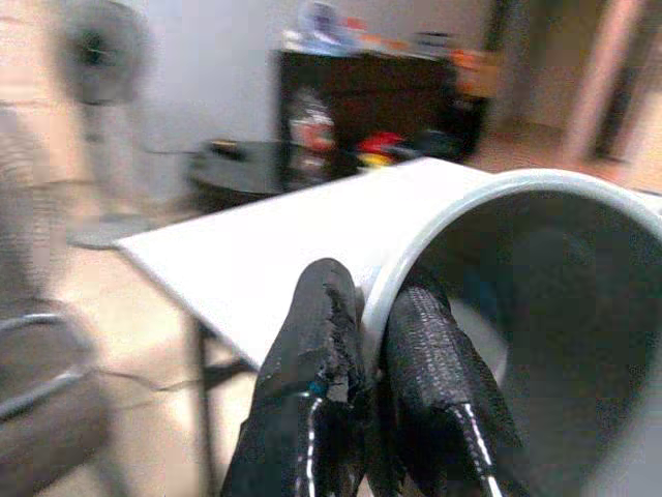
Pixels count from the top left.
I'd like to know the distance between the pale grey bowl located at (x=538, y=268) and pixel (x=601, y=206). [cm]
Around 3.5 cm.
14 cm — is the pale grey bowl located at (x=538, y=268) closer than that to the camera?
Yes
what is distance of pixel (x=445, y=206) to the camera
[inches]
Pixel (x=445, y=206) sits about 2.9 in away.
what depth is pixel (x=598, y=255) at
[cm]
I'd say 9.1 cm.
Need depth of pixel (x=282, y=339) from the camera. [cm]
6.1 cm, roughly.
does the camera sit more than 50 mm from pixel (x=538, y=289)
Yes
